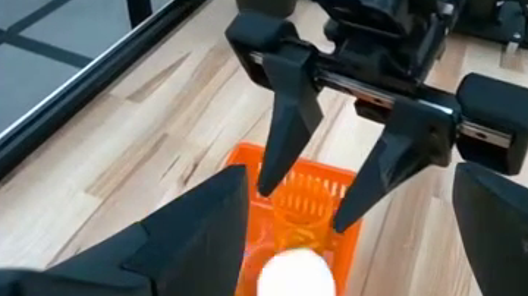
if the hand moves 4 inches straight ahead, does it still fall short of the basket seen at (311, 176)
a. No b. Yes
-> b. Yes
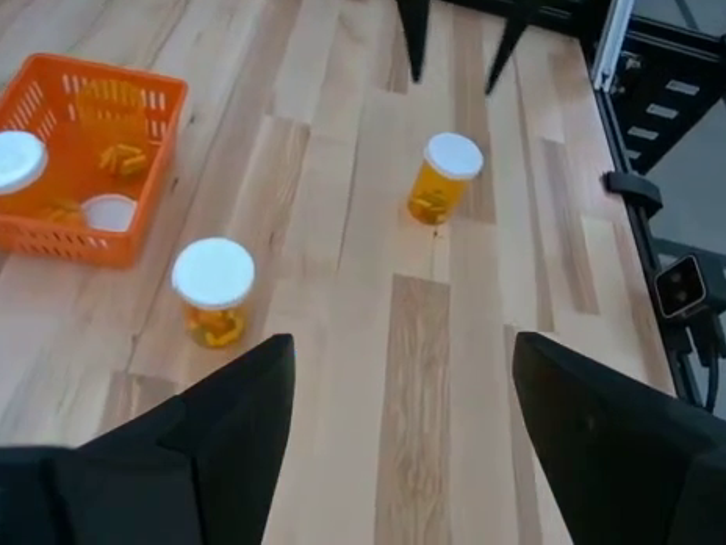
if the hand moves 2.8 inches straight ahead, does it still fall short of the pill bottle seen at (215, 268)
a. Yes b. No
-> a. Yes
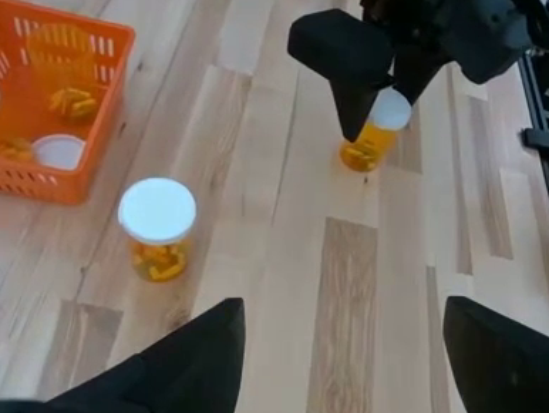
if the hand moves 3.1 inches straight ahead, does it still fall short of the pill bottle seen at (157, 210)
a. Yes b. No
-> a. Yes
